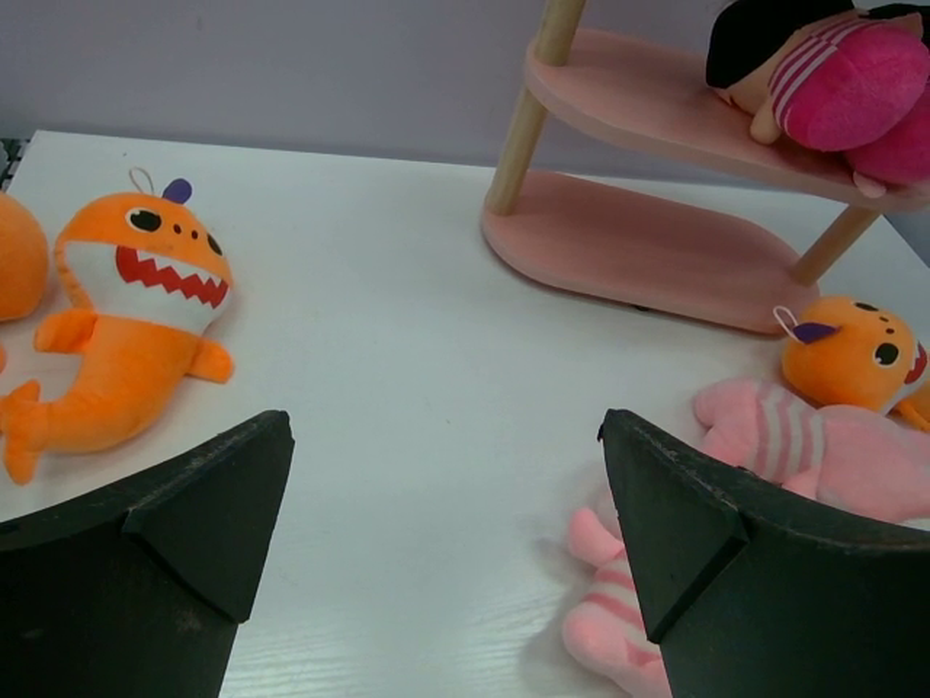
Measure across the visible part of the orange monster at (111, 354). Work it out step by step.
Actual span: about 14.4 cm
Endpoints: (56, 242), (147, 426)
Span in pixels = sqrt((147 - 56)^2 + (426 - 242)^2) = 205 px
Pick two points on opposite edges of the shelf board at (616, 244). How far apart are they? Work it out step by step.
Actual span: about 39.3 cm
Endpoints: (483, 213), (819, 293)
Span in pixels = sqrt((819 - 483)^2 + (293 - 213)^2) = 345 px
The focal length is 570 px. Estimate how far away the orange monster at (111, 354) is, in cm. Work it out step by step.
Distance = focal length * actual span / span in pixels = 570 * 14.4 / 205 = 40.0 cm
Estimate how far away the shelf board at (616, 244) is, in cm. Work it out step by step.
Distance = focal length * actual span / span in pixels = 570 * 39.3 / 345 = 64.9 cm
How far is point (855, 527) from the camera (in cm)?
7.1
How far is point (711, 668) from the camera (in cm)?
8.6
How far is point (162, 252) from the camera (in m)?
0.411
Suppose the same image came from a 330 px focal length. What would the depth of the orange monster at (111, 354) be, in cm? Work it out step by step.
Distance = focal length * actual span / span in pixels = 330 * 14.4 / 205 = 23.2 cm
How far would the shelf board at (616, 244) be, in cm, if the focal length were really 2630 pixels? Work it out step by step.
Distance = focal length * actual span / span in pixels = 2630 * 39.3 / 345 = 299.6 cm
